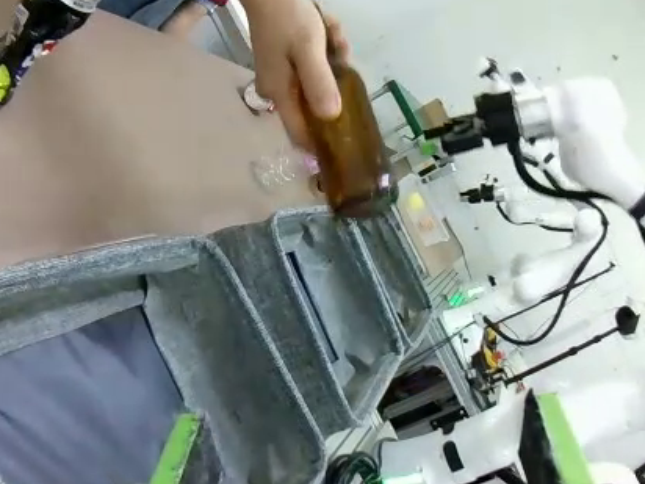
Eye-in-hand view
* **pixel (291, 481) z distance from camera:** 43.3 cm
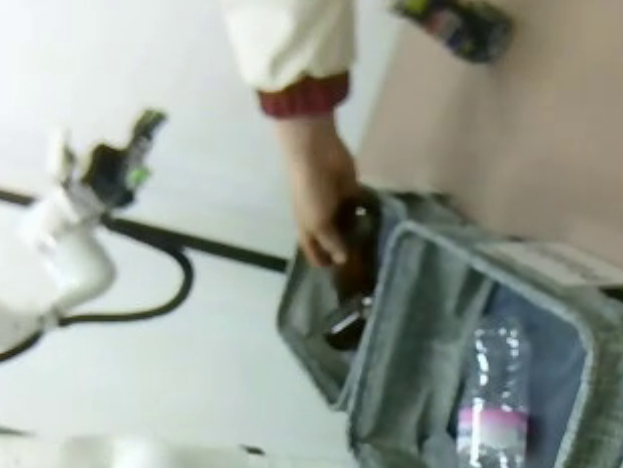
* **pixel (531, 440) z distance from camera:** 54.1 cm
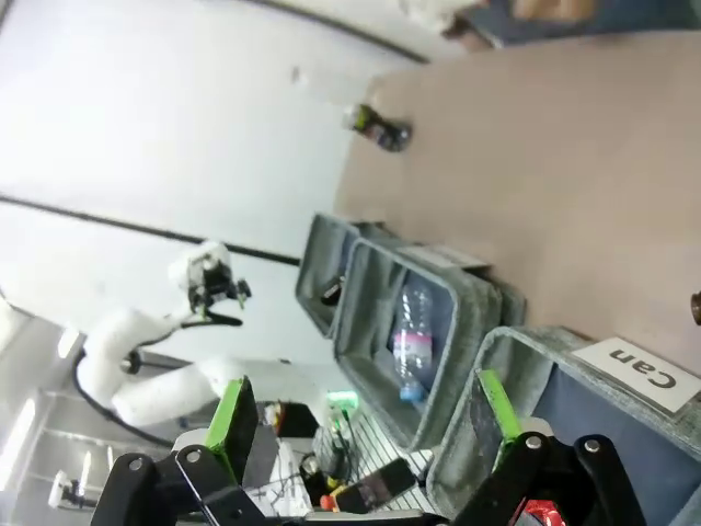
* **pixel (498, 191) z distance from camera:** 50.6 cm
